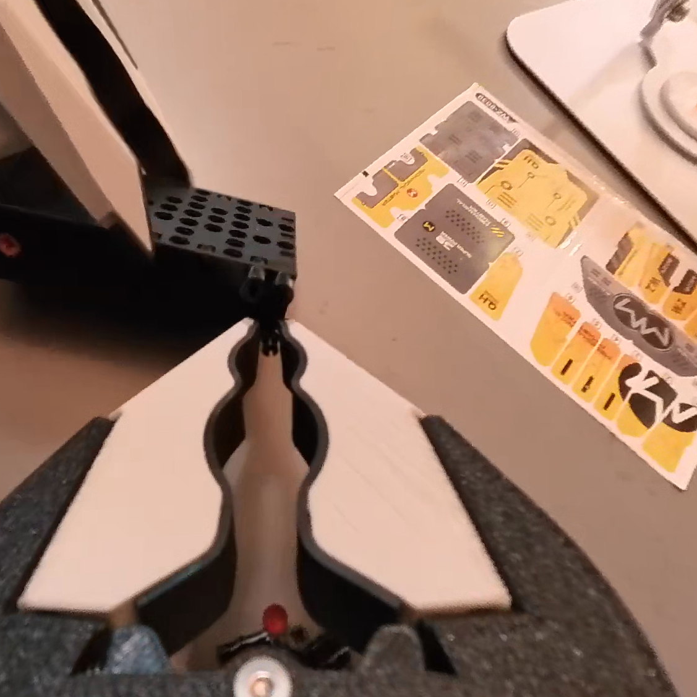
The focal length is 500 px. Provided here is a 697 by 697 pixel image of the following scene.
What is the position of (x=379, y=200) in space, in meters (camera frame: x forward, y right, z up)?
(0.242, 0.011, 0.068)

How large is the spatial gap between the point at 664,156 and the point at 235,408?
319mm

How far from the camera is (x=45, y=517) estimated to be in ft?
0.223

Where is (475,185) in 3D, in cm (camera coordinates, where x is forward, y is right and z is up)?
(26.7, 5.9, 8.0)

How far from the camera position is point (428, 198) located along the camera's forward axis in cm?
25.3

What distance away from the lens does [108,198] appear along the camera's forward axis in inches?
4.91

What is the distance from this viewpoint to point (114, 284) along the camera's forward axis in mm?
143

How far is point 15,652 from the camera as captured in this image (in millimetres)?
52

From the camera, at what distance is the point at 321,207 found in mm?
229

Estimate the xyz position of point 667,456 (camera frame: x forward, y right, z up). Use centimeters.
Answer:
(23.0, 13.0, -4.7)

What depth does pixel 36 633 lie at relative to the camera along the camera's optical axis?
0.054m

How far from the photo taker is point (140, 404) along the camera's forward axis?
9.4 cm

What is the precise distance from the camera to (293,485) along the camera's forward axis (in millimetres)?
170

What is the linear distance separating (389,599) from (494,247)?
0.697 feet
